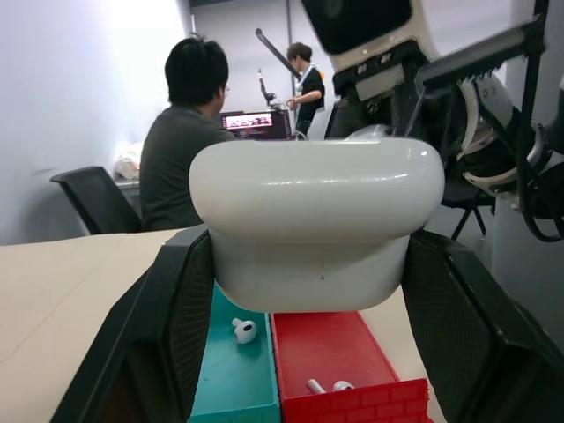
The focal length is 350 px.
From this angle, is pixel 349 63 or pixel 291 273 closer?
pixel 291 273

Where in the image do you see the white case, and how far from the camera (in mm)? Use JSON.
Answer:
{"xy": [317, 220], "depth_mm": 73}

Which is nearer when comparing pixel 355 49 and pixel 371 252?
pixel 371 252

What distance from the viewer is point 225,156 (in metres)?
0.079

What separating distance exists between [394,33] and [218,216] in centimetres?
12.2

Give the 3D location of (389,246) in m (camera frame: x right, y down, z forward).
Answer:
(0.027, 0.008, 0.086)

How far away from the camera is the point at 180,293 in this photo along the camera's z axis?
2.63 inches

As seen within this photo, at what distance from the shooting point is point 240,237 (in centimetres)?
7.9

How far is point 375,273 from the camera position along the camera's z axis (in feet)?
0.287

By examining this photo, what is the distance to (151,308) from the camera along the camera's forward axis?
63mm

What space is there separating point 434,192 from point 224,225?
47mm

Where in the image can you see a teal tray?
[231,374]

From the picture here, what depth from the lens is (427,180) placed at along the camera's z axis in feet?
0.245

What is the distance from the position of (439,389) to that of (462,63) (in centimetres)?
11.0

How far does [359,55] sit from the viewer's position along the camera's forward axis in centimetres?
15.5

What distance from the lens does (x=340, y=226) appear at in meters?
0.074

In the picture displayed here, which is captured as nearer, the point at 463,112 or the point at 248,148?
the point at 248,148

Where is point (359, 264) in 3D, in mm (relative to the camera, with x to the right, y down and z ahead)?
(20, 13, 86)
